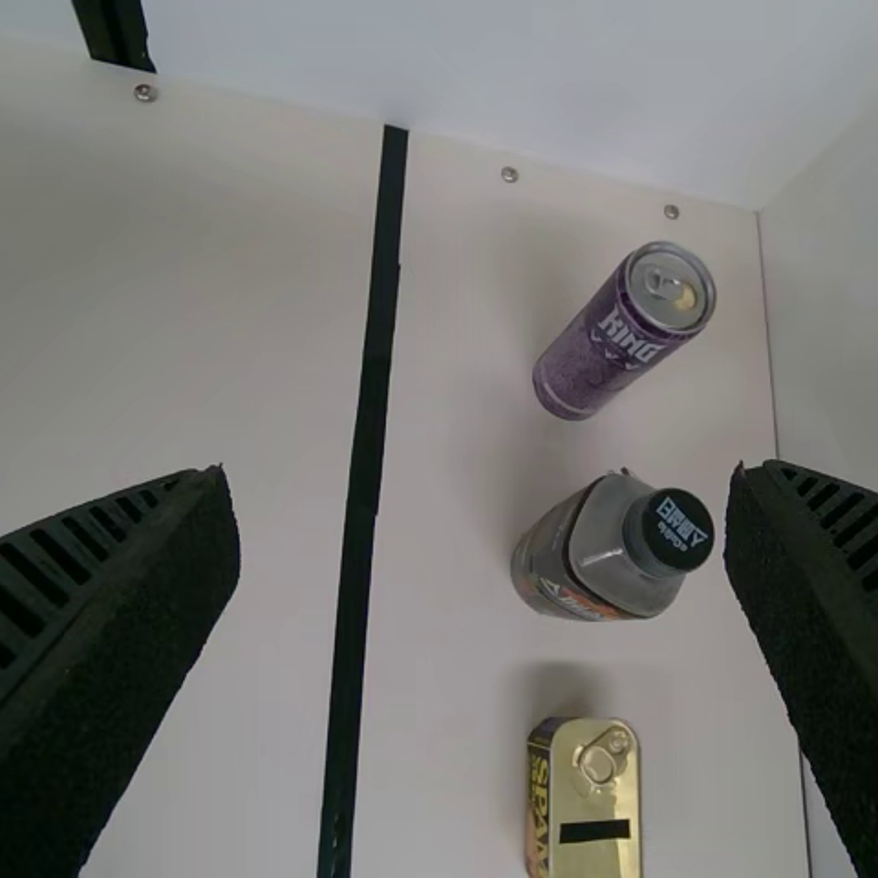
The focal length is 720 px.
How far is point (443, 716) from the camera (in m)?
0.429
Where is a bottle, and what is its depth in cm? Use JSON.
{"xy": [588, 551], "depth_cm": 35.6}
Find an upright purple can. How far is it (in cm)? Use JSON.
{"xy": [606, 348], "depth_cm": 41.1}
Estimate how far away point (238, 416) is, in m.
0.440
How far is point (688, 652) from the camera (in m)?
0.491
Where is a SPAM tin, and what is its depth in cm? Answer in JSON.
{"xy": [588, 805], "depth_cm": 39.6}
